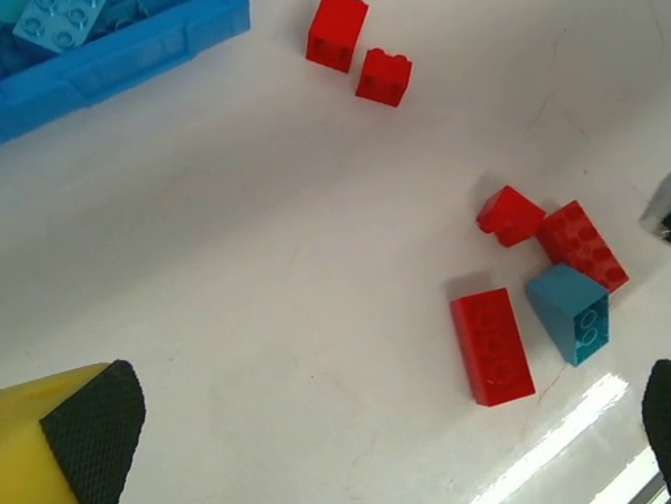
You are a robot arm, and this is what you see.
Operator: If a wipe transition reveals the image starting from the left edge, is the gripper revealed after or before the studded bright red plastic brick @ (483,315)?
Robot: before
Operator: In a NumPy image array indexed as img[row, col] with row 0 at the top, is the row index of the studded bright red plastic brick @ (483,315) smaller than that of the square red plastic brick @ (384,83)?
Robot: no
